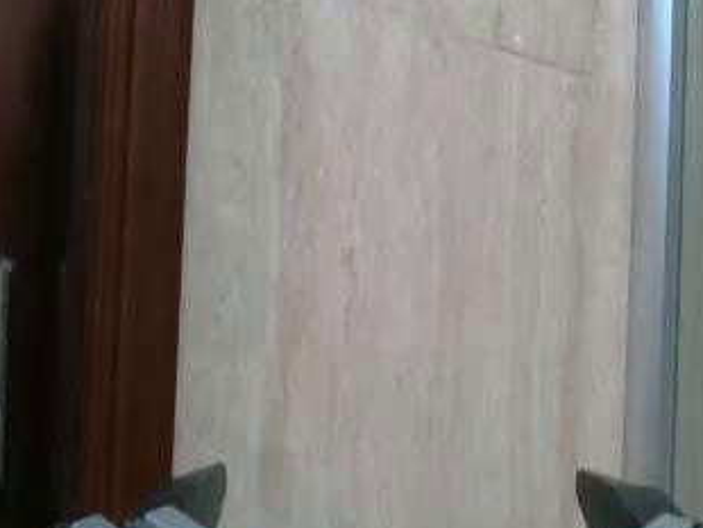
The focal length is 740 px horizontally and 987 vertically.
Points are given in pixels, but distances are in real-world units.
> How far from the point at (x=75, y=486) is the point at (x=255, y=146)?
221 mm
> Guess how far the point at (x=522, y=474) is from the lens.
681 mm
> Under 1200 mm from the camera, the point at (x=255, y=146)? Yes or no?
yes
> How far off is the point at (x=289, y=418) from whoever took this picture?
572 mm
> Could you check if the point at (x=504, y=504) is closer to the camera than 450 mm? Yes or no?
no
